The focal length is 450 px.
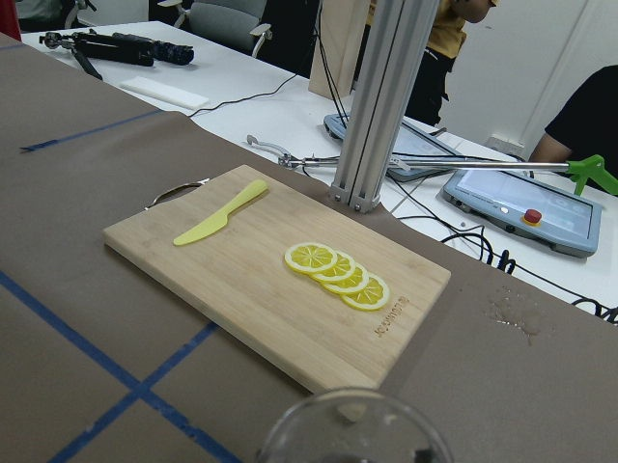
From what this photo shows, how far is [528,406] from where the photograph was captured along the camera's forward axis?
0.42 meters

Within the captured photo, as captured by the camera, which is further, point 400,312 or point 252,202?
point 252,202

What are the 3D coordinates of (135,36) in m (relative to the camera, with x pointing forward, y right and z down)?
(1.303, -0.510, -0.567)

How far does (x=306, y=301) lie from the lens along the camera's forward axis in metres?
0.46

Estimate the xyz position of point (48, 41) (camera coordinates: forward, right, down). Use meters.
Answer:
(1.168, -0.687, -0.495)

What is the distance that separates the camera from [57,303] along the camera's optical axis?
421mm

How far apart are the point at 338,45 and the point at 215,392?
1.07m

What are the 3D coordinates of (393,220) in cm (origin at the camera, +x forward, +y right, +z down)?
(62.3, 11.6, -1.3)

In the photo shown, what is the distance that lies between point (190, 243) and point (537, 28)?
2.16 metres

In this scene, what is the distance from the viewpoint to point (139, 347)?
0.40 metres

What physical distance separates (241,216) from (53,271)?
0.21 meters

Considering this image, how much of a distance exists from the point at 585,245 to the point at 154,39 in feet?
4.43

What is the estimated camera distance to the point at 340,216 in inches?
23.28

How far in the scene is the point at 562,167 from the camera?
956 mm

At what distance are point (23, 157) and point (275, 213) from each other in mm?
355

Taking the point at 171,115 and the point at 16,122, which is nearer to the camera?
the point at 16,122

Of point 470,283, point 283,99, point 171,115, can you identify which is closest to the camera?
point 470,283

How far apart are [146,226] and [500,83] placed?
2.19m

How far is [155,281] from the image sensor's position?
1.527 feet

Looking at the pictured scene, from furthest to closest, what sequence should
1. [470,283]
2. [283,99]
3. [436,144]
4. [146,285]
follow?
[283,99] > [436,144] > [470,283] > [146,285]

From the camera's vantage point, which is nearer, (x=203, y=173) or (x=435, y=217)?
(x=203, y=173)

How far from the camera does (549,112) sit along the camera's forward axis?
7.132 ft

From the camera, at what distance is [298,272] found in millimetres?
487
